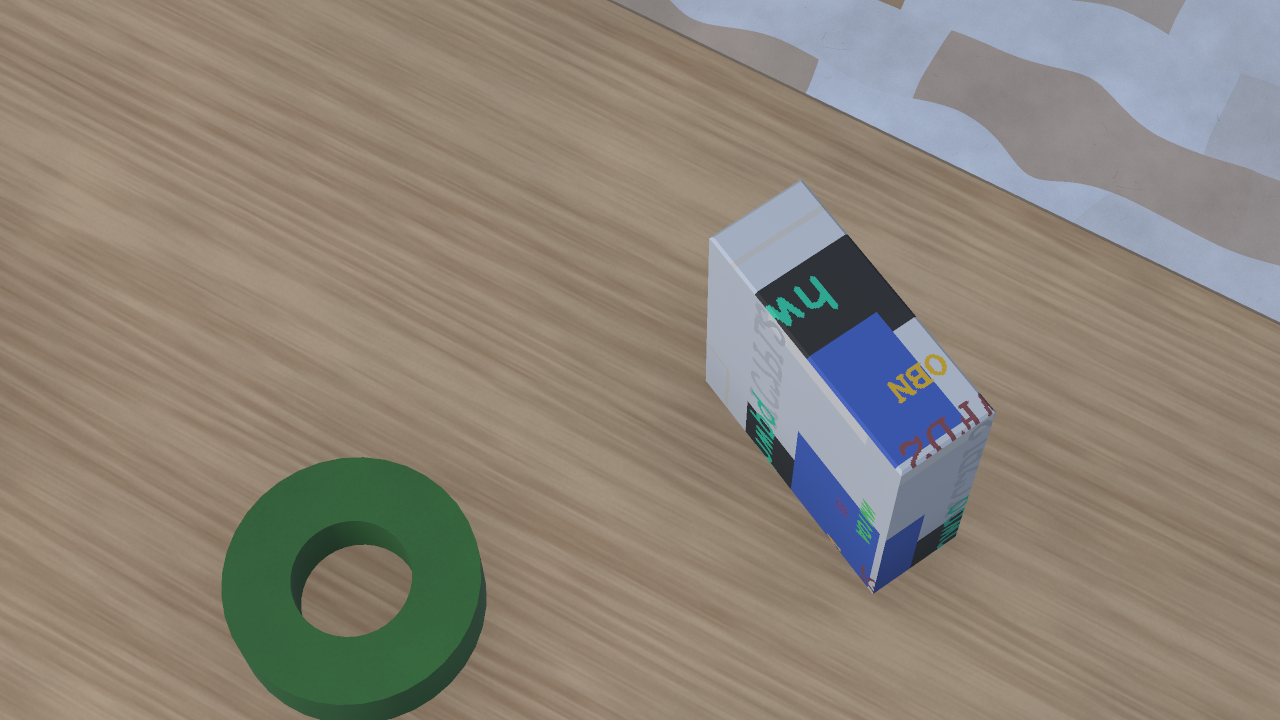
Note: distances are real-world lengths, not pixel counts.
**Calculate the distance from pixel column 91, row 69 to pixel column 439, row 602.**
Around 208 mm

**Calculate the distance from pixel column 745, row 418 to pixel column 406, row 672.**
Around 116 mm

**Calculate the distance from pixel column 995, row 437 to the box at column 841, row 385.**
Around 105 mm

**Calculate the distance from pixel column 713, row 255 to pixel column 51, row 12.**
Around 248 mm

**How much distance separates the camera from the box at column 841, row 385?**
Around 550 mm

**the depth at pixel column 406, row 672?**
Around 596 mm

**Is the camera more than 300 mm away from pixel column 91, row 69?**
Yes

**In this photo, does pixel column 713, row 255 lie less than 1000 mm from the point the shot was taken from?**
Yes

